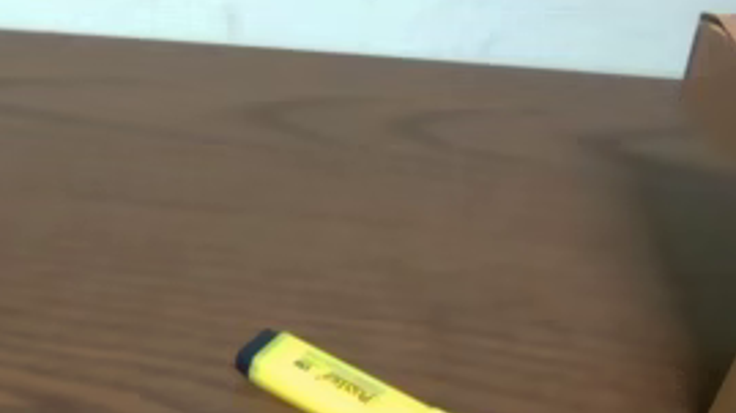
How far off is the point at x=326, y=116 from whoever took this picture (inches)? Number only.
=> 21.3
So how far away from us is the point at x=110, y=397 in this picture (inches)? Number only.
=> 12.7
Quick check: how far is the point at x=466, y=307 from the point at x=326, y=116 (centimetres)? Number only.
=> 18.5
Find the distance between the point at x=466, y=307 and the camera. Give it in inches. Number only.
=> 15.7
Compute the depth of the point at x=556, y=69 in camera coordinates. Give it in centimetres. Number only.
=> 63.5
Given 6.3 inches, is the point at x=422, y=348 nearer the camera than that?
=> No
